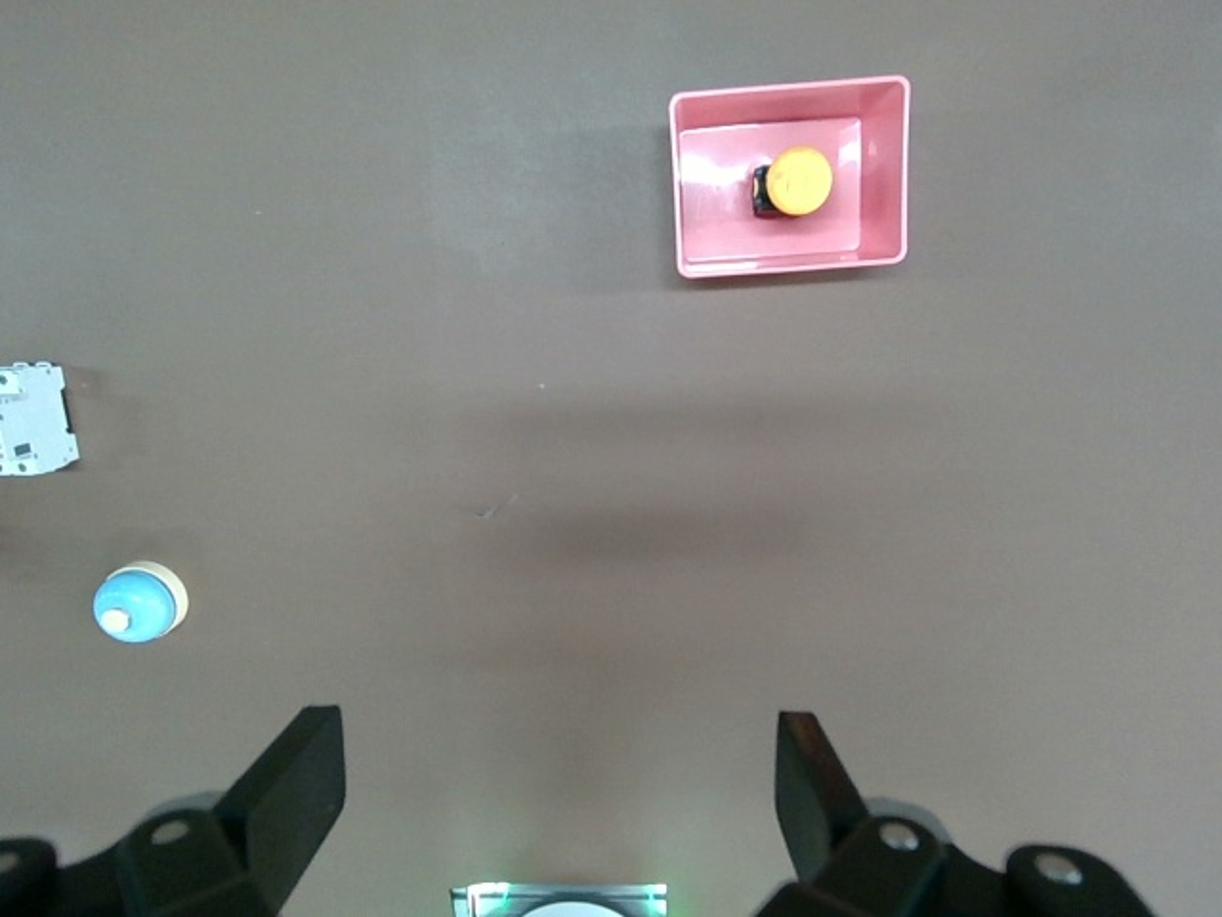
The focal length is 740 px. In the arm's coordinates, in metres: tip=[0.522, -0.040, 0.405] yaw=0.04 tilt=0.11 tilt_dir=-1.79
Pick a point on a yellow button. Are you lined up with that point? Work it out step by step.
Yellow button: pixel (799, 172)
Where the gripper would land: (611, 420)
Offset right in the image ~ 0.118 m
Offset up in the image ~ 0.163 m
Image right, in the arm's axes = (cos(yaw), sin(yaw)) = (cos(0.04), sin(0.04)) = (0.999, 0.040)
Image up, in the arm's axes = (-sin(yaw), cos(yaw)) = (-0.040, 0.999)
Move = offset right * image right + offset up * image up = 0.118 * (0.999, 0.040) + 0.163 * (-0.040, 0.999) = (0.111, 0.168) m
Target = tip + move = (0.522, -0.040) + (0.111, 0.168) = (0.633, 0.128) m
Length of the move = sqrt(0.111**2 + 0.168**2) = 0.201 m
Lined up (within 0.02 m)? 0.201 >= 0.02, so no
